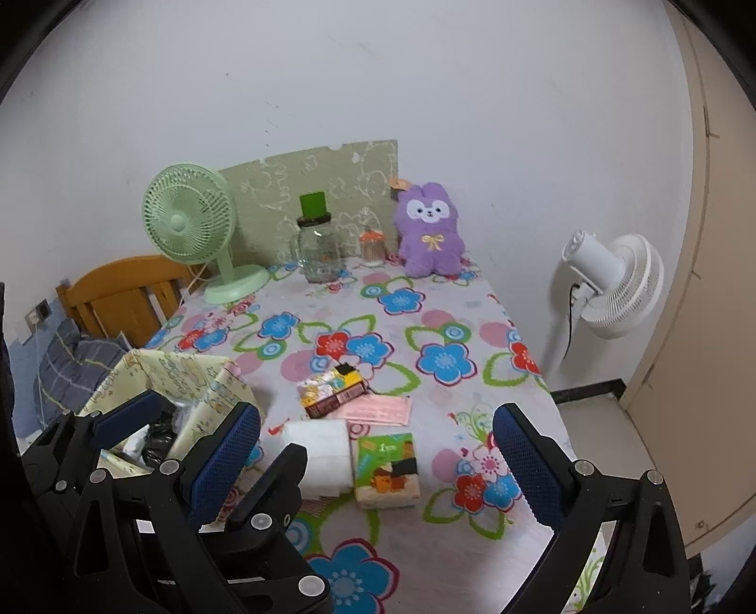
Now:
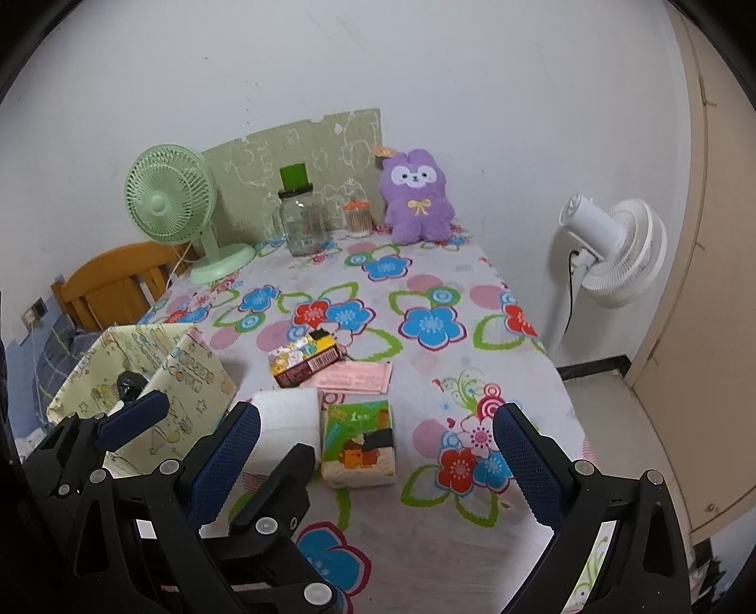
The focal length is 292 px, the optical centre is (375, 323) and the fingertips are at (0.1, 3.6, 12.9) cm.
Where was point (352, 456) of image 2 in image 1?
[382, 481]
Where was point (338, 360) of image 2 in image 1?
[362, 393]
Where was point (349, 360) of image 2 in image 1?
[372, 393]
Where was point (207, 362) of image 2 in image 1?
[241, 393]
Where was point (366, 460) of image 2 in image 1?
[394, 485]
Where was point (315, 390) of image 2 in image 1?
[344, 422]
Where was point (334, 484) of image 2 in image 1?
[365, 506]
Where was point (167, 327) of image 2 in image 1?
[199, 357]
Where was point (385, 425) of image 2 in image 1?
[410, 455]
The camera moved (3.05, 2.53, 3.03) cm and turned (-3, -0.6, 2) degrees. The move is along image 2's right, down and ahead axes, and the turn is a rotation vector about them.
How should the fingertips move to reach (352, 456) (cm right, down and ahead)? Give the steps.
In image 1: (382, 481)
Lens distortion: too large to triangulate
Estimated depth ≈ 20.5 cm
Right of the camera ≈ -1.7 cm
Down from the camera ≈ 10.0 cm
From the fingertips = (right, down, depth) - fingertips = (-1.7, 10.0, 20.5) - (0.1, 3.6, 12.9) = (-1.8, 6.4, 7.6) cm
Between the fingers? no
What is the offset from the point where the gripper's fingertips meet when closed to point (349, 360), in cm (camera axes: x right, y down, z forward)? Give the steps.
In image 1: (372, 393)
Lens distortion: small
Corrected for the turn = (372, 393) rotated by (3, 0.6, -2) degrees = (377, 377)
Shift in x = 377 - 349 = 28 px
Pixels from centre = 377 - 375 = 2 px
Depth = (focal length · move right - pixels from centre · move ahead) / shift = (292 · 3.05 - 2 · 3.03) / 28 = (890.6 - 6.06) / 28 = 884.54 / 28 = 31.6 cm
Right of the camera = (x - centre x) · depth / focal length = (349 - 375) · 31.6 / 292 = -2.8 cm
Down from the camera = (y - centre y) · depth / focal length = (360 - 323) · 31.6 / 292 = 4.0 cm
From the fingertips = (right, down, depth) - fingertips = (-2.8, 4.0, 31.6) - (0.1, 3.6, 12.9) = (-2.9, 0.4, 18.7) cm
Between the fingers? no
